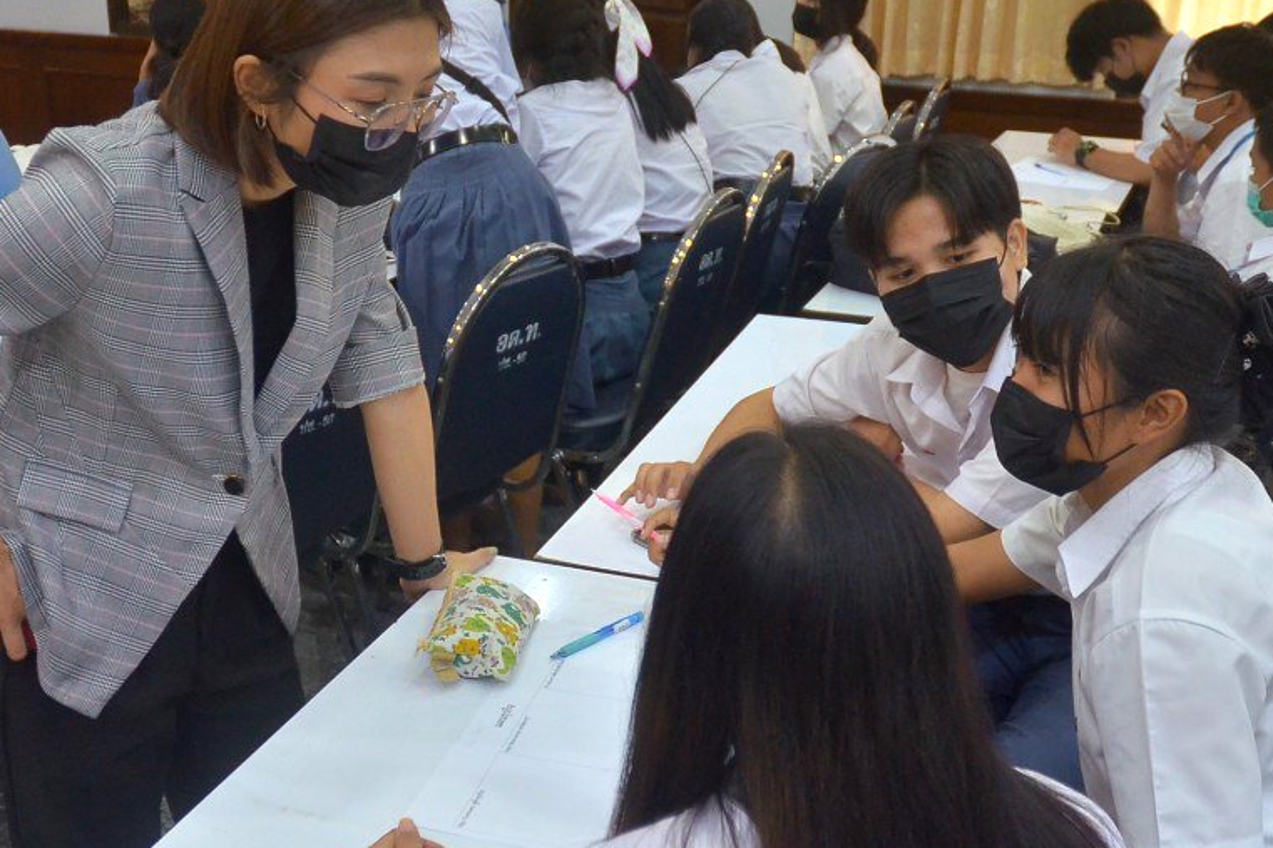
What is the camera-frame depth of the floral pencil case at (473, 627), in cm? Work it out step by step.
Edge pixels: (491, 575), (445, 682)
True span across the view ≈ 12.2 cm
Apparent span = √((491 - 445)² + (682 - 575)²) = 116 px
Focal length ≈ 1540 px
Depth = focal length · true span / apparent span = 1540 · 12.2 / 116 = 162.0 cm
